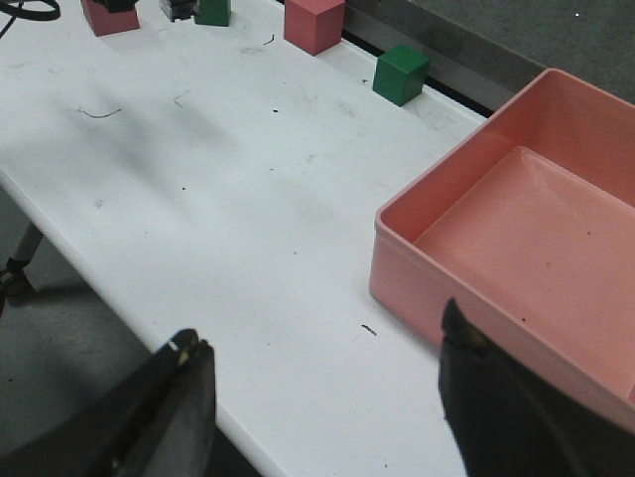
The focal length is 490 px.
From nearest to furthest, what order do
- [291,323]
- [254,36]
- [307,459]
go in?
[307,459] → [291,323] → [254,36]

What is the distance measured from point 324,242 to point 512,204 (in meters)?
0.210

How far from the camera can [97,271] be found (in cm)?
44.6

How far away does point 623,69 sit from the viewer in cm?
53.6

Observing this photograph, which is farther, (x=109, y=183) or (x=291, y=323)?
(x=109, y=183)

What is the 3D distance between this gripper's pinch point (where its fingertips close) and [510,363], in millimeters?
43

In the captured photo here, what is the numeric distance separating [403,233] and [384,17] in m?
0.345

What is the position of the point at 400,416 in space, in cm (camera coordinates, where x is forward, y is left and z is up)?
(38.4, -6.7, -14.8)

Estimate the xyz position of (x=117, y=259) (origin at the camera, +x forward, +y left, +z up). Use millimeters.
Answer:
(455, 182, -30)

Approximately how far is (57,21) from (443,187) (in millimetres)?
582

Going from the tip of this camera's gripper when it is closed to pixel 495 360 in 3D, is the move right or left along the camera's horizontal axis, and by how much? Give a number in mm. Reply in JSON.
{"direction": "right", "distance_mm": 31}

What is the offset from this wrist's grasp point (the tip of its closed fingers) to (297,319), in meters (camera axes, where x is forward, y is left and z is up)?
(0.314, 0.018, -0.050)

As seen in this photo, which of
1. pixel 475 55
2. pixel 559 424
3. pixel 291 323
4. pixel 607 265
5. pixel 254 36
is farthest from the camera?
pixel 254 36

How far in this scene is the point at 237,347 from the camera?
41.1 cm

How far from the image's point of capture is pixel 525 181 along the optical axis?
549mm

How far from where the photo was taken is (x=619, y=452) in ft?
0.208

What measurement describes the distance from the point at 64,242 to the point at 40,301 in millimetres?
892

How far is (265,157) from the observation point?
0.555 metres

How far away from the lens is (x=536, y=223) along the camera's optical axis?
1.684ft

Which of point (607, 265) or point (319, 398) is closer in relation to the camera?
point (319, 398)

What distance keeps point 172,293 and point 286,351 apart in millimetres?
116

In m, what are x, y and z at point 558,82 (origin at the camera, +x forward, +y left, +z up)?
(0.517, -0.256, 0.151)

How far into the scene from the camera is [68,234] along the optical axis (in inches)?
18.45

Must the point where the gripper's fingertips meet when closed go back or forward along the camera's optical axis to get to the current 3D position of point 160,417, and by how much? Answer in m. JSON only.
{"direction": "back", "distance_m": 0.032}

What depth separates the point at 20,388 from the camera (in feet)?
3.585

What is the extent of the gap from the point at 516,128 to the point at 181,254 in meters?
0.381

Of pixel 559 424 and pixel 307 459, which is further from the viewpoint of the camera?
pixel 307 459
